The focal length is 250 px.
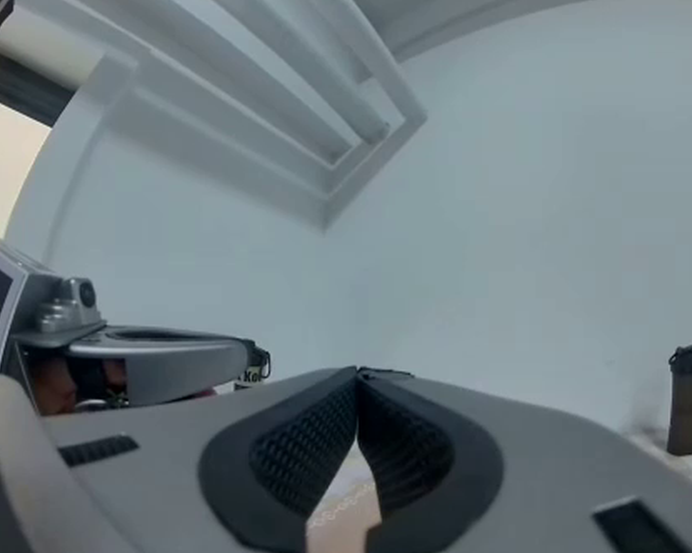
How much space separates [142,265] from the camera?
0.634 metres

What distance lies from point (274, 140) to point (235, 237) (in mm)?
495

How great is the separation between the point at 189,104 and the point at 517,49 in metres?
1.402

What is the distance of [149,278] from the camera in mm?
651

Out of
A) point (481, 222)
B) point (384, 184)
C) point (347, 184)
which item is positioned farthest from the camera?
point (347, 184)

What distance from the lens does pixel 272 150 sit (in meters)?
1.013

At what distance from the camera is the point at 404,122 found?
41.00 inches

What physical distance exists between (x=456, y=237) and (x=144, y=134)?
1.091 metres

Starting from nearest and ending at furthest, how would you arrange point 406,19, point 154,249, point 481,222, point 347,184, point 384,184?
point 154,249 → point 481,222 → point 384,184 → point 347,184 → point 406,19

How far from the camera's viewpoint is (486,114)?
0.788 m

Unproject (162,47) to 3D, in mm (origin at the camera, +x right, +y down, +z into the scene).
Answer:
(-688, -799, 572)

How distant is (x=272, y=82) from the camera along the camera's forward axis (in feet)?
2.731

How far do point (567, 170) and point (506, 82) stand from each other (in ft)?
1.609

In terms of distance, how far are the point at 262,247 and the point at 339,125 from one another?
0.734 meters

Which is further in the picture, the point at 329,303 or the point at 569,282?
the point at 329,303

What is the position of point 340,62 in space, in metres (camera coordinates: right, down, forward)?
(-0.048, -1.448, 1.350)

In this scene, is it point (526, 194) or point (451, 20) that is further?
point (451, 20)

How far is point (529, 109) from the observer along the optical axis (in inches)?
26.61

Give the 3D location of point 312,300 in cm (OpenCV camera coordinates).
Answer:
(-15.5, 11.4, 117.3)

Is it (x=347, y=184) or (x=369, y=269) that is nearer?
(x=369, y=269)

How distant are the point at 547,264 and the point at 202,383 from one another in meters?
0.829

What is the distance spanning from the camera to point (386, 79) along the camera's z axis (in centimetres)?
77.3

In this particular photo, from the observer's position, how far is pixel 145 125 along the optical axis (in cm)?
59.9
